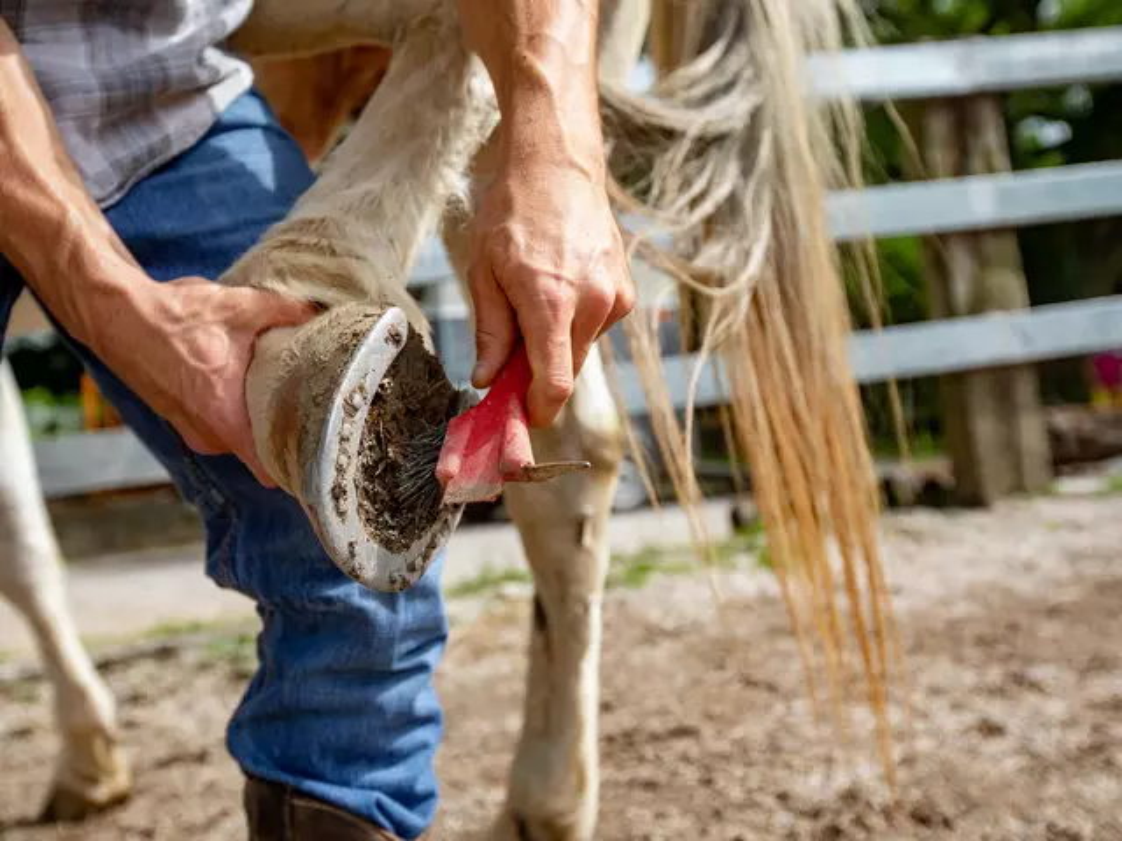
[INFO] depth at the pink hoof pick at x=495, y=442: 94cm
